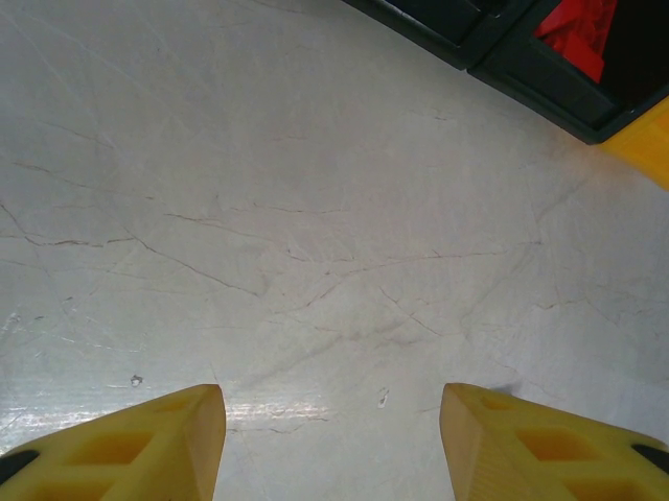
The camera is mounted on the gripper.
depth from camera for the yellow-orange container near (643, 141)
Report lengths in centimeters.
26.5 centimetres
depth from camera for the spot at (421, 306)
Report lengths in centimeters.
24.6 centimetres
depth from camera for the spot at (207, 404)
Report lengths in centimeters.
8.1 centimetres
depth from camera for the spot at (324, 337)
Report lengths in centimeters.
21.6 centimetres
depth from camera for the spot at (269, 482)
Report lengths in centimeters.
21.1 centimetres
